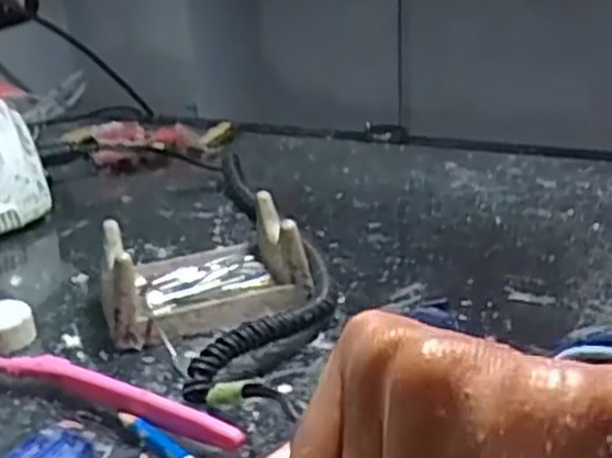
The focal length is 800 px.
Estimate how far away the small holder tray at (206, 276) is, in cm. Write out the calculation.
Edges: (101, 287), (305, 250)
True span: about 10.4 cm
Apparent span = sqrt((305 - 101)^2 + (287 - 250)^2) = 207 px
Distance from the camera = focal length * true span / apparent span = 800 * 10.4 / 207 = 40.2 cm
